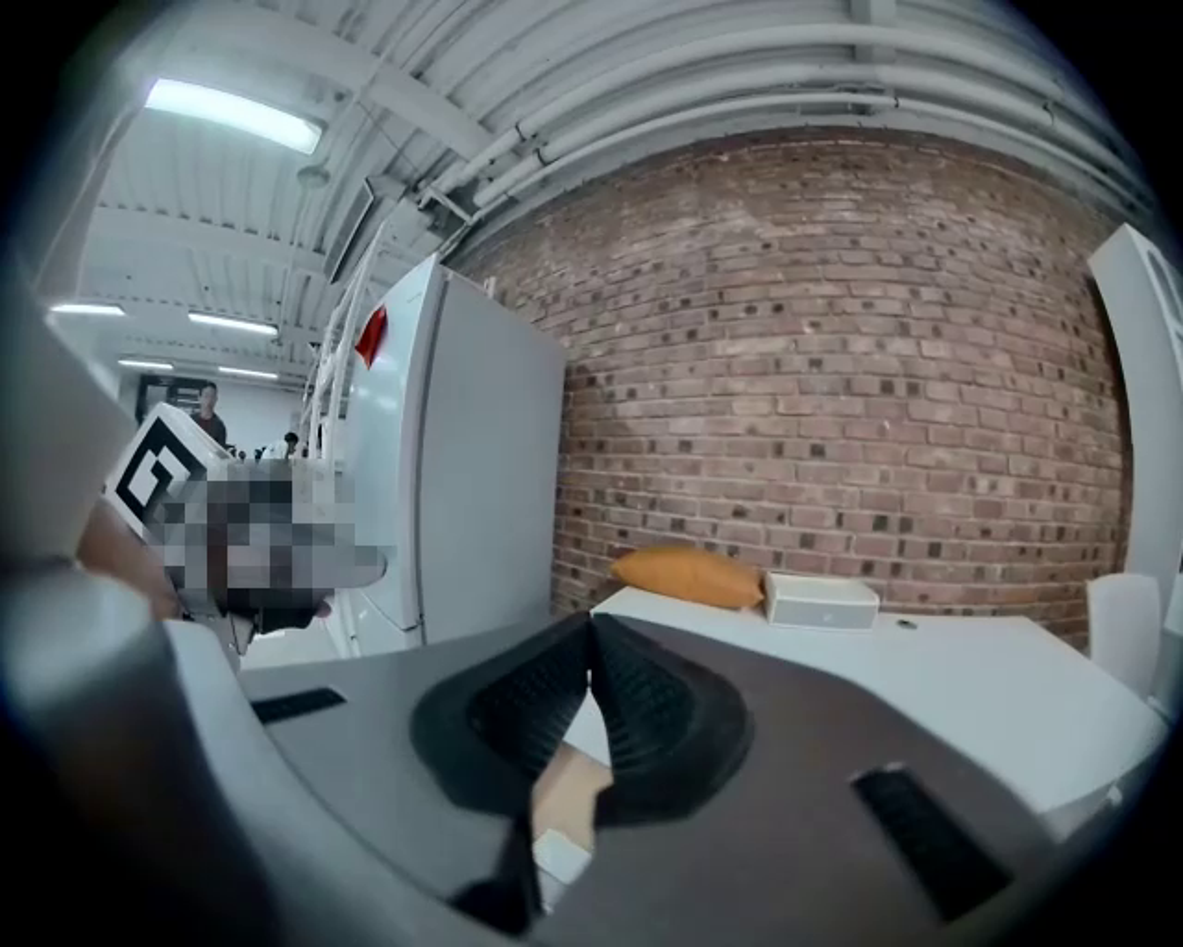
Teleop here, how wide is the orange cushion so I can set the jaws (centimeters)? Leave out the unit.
12.7
